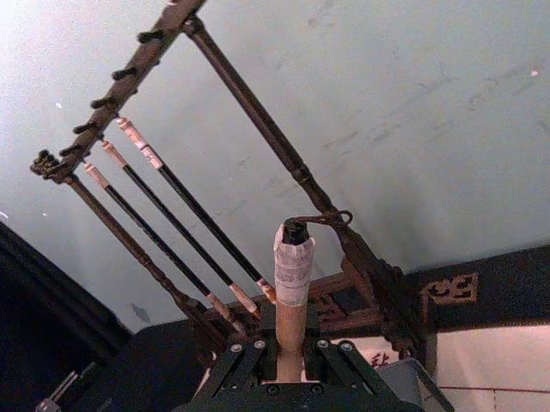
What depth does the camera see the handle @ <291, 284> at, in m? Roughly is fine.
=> The camera is 0.13 m from the handle @ <291, 284>.
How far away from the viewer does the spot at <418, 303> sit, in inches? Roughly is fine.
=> Somewhere near 12 in.
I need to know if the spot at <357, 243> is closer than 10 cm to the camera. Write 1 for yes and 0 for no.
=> 0
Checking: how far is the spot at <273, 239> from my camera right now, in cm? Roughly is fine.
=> It's roughly 48 cm from the lens.
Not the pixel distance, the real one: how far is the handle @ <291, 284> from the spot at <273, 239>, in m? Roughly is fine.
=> I get 0.35 m.
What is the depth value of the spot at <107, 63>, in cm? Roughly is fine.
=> Close to 41 cm.
